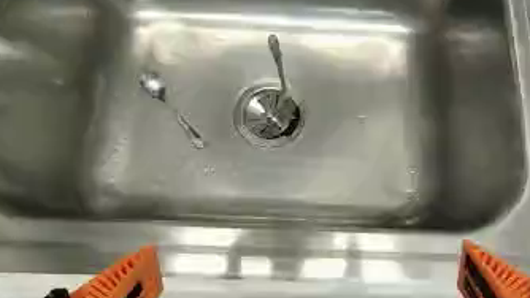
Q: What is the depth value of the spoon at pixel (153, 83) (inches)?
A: 22.9 in
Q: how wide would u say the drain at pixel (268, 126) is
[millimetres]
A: 106 mm
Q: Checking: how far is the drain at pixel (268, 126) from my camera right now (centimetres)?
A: 59.0 cm
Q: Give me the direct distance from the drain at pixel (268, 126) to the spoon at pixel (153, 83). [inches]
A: 7.4 in
